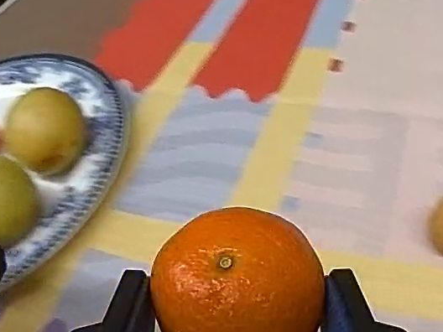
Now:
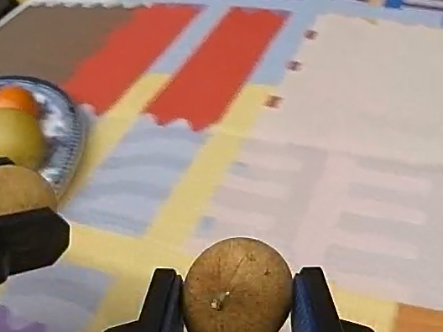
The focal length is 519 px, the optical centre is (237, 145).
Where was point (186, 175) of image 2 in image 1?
[255, 151]
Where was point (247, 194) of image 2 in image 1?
[328, 169]
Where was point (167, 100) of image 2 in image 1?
[215, 70]
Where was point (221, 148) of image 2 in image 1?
[289, 119]
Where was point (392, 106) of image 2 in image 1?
out of view
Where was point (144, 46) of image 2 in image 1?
[177, 14]
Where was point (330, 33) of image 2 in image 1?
out of view
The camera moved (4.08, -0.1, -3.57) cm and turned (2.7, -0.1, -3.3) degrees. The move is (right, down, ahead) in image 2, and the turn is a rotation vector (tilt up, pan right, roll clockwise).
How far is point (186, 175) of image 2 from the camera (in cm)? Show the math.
Same point in image 1: (255, 151)
Lens distortion: small
Corrected for the turn = (255, 151) rotated by (-2.7, 0.1, 3.3) degrees = (255, 177)
Shift in x = 255 − 186 = 69 px
Pixels from centre = 255 − 237 = 18 px
Depth = (focal length × move right − pixels from centre × move ahead) / shift = (519 × 4.08 − 18 × (-3.57)) / 69 = (2117.52 − (-64.26)) / 69 = 2181.78 / 69 = 31.6 cm
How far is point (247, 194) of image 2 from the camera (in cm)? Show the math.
Same point in image 1: (328, 169)
Lens distortion: small
Corrected for the turn = (328, 169) rotated by (-2.7, 0.1, 3.3) degrees = (327, 199)
Shift in x = 327 − 247 = 80 px
Pixels from centre = 327 − 237 = 90 px
Depth = (focal length × move right − pixels from centre × move ahead) / shift = (519 × 4.08 − 90 × (-3.57)) / 80 = (2117.52 − (-321.3)) / 80 = 2438.82 / 80 = 30.5 cm
